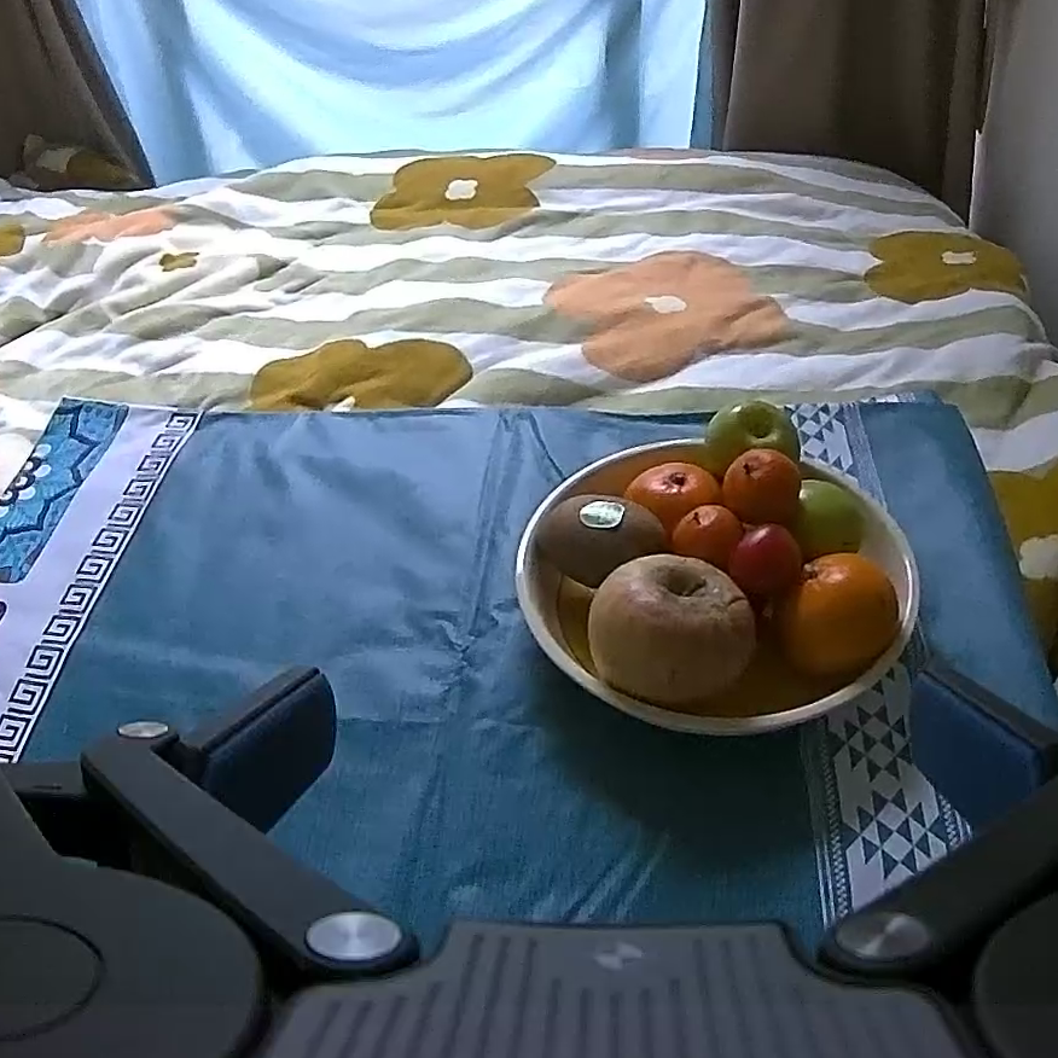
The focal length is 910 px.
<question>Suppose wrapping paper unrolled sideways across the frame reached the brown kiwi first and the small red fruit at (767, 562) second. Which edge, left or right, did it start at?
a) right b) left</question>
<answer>b) left</answer>
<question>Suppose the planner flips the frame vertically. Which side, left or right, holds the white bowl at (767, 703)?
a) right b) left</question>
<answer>a) right</answer>
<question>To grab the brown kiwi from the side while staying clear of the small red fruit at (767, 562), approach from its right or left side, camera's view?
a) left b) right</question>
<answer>a) left</answer>
